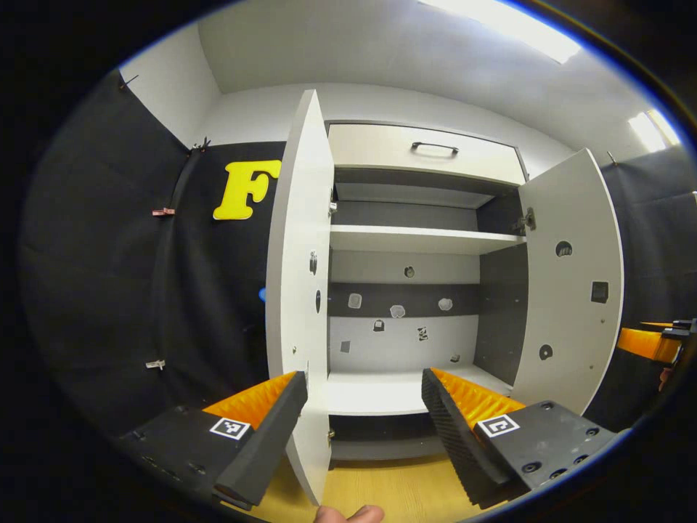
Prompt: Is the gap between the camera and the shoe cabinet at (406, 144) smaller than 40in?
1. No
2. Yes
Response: 2. Yes

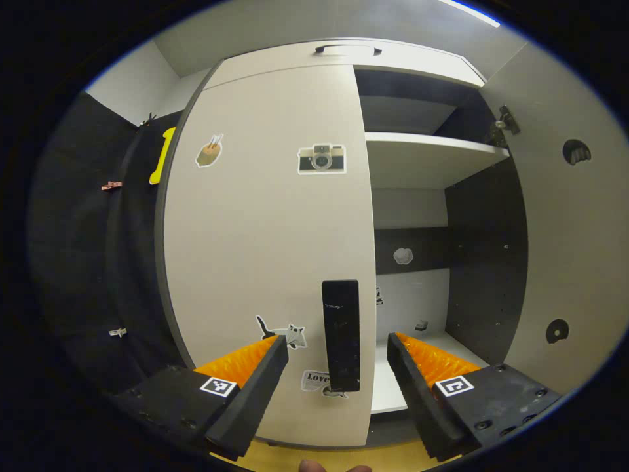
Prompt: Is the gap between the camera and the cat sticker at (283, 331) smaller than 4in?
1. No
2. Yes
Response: 1. No

